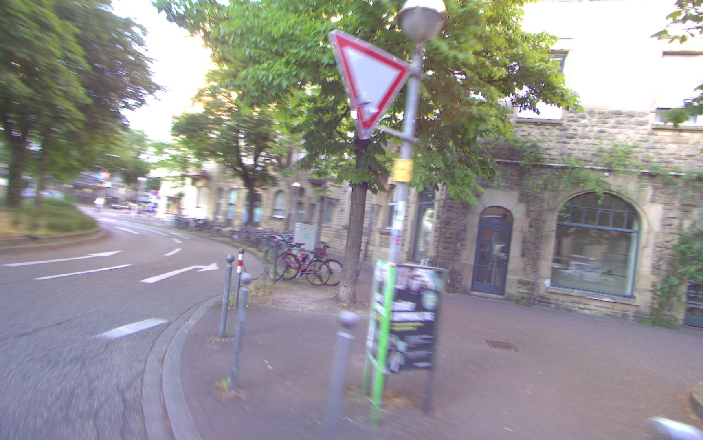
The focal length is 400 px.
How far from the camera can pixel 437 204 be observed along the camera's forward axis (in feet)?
43.2

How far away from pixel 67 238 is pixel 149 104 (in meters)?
5.74

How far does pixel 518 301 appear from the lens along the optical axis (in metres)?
11.8

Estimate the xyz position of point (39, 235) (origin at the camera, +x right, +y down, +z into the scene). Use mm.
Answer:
(-9071, 451, 11811)

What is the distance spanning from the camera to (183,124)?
24.6 metres

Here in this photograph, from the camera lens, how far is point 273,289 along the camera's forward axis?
8.90m

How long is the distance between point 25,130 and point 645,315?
68.2 ft

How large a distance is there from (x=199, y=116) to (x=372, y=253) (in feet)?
43.6

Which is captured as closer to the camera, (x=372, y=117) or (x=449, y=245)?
(x=372, y=117)

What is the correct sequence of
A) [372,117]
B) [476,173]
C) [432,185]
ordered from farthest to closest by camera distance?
[476,173] > [432,185] > [372,117]

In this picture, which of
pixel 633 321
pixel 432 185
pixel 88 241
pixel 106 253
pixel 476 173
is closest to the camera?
pixel 432 185

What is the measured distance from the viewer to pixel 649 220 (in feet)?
36.4

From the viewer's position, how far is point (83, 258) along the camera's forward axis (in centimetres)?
1028

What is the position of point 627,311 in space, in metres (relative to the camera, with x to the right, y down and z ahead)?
(7.70, 2.45, 11.07)

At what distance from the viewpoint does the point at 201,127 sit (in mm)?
23617

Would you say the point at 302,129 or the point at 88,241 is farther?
the point at 88,241

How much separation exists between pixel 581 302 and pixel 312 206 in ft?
63.3

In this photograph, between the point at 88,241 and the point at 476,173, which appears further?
the point at 88,241

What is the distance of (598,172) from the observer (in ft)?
37.4

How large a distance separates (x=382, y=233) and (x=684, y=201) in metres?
10.6

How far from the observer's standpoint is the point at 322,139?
761 cm

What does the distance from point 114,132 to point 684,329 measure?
22.7 metres

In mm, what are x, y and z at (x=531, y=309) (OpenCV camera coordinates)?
(4997, 2391, 11003)
